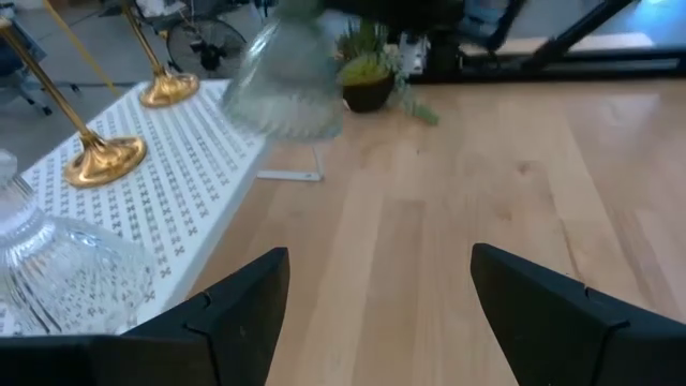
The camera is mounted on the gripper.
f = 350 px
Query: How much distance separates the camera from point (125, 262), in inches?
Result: About 8.4 in
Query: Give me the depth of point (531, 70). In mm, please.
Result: About 560 mm
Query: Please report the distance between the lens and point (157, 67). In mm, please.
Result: About 374 mm
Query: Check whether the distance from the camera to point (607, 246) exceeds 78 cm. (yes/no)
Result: No
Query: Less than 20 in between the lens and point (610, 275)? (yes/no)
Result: Yes
